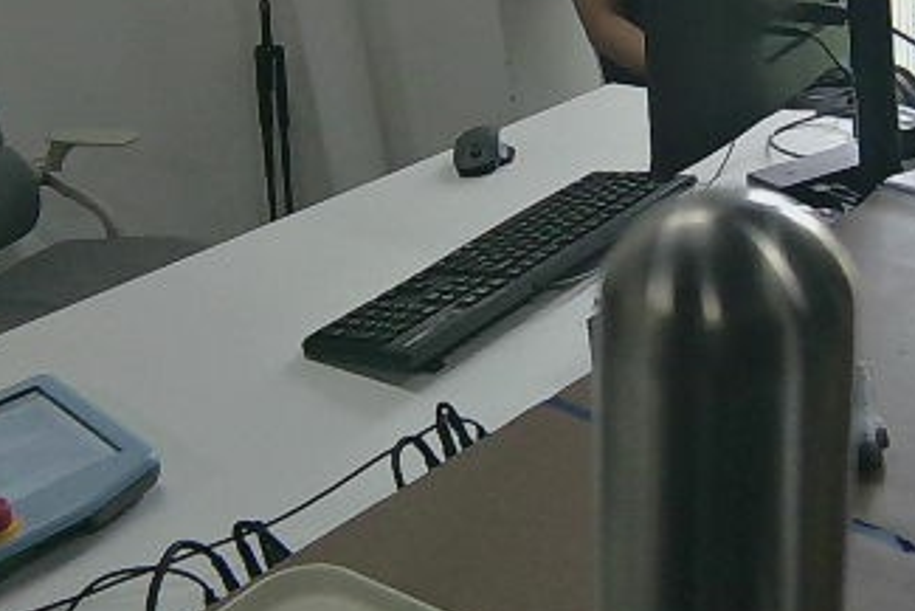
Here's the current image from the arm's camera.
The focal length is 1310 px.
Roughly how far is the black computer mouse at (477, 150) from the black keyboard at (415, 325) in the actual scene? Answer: About 18.3 in
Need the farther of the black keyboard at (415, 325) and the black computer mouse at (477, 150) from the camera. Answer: The black computer mouse
